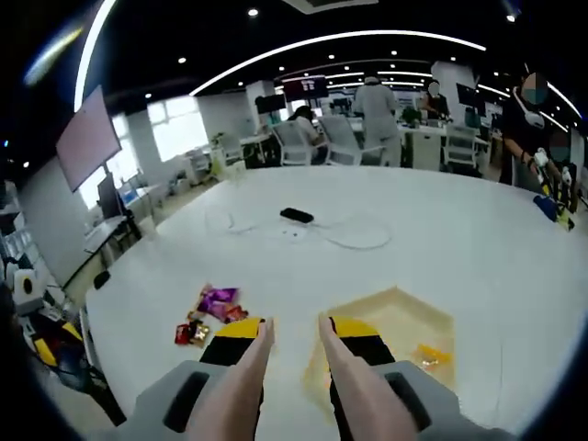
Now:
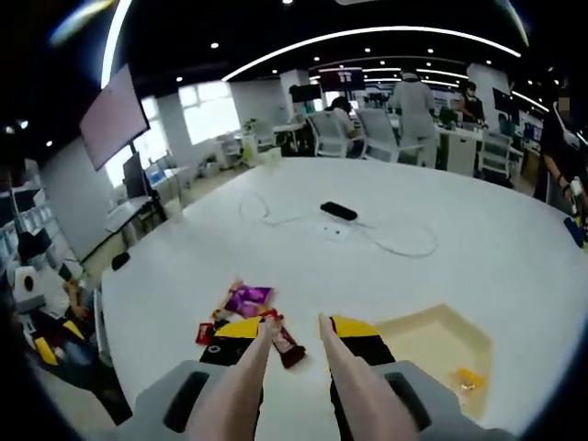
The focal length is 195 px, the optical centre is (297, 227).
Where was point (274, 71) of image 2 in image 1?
[240, 83]
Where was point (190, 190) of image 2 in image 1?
[162, 208]
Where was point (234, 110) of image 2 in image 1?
[202, 125]
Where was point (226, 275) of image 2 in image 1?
[196, 281]
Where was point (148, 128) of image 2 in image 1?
[120, 148]
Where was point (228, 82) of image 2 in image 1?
[195, 96]
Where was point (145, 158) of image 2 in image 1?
[117, 178]
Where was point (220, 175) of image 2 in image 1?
[190, 191]
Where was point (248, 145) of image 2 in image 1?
[216, 159]
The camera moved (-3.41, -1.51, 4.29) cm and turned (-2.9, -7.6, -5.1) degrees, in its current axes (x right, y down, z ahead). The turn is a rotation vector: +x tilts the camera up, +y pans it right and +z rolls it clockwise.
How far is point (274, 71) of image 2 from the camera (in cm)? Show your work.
Match in image 1: (240, 83)
Lens distortion: too large to triangulate
Depth by eye ≈ 469.1 cm
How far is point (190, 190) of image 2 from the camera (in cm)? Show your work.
Match in image 1: (162, 208)
Lens distortion: too large to triangulate
Depth by eye ≈ 380.2 cm
